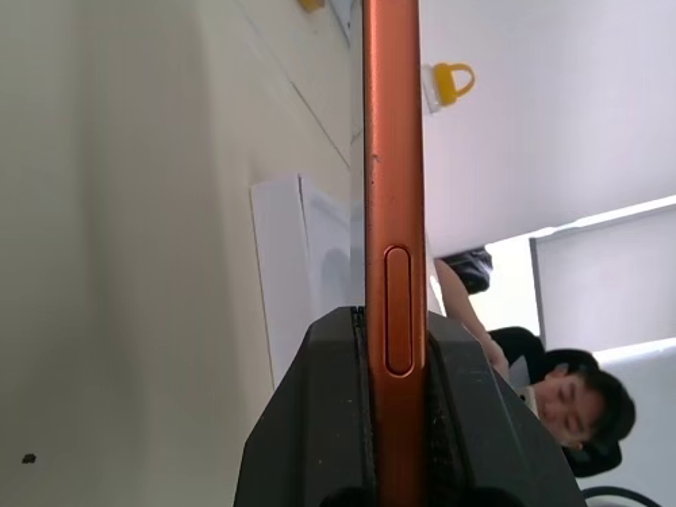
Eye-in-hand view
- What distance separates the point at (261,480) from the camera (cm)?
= 6
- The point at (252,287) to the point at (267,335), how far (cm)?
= 2
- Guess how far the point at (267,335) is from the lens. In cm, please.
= 21
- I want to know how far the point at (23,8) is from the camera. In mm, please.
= 124
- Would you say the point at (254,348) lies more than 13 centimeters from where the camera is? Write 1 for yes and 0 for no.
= 1
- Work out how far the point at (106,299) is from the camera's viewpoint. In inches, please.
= 5
